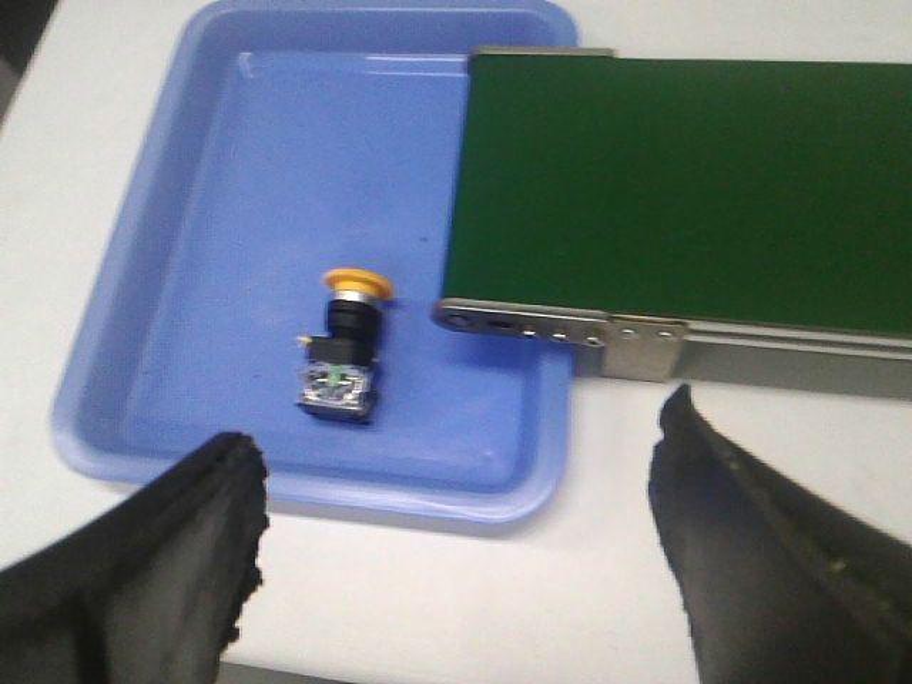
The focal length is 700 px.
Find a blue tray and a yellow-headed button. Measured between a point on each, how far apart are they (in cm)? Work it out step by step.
Blue tray: at (299, 157), depth ≈ 44.4 cm
Yellow-headed button: at (372, 284), depth ≈ 36.7 cm
Difference in the image plane ≈ 10.0 cm
Depth difference = 44.4 - 36.7 = 7.7 cm
Distance = √(difference in the image plane² + depth difference²) = √(10.0² + 7.7²) = 12.6 cm
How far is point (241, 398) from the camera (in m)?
0.380
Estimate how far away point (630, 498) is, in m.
0.341
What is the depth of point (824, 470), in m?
0.341
